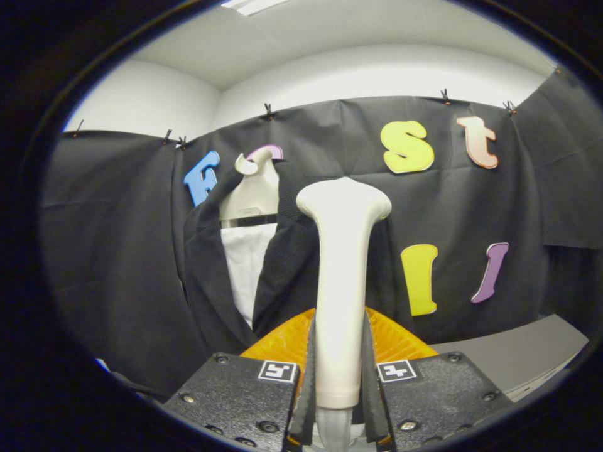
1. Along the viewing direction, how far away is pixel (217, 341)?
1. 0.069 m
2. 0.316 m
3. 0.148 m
2.
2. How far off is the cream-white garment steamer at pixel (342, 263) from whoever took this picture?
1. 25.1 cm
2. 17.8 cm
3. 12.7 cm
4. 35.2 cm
3.
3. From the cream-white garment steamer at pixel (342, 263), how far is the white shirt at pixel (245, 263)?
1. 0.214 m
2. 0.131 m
1.
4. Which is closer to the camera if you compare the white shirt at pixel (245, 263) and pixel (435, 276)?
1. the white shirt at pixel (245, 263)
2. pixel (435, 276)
1.
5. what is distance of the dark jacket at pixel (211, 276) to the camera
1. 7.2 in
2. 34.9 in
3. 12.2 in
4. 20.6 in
3.
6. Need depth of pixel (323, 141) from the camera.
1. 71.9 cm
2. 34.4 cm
1.
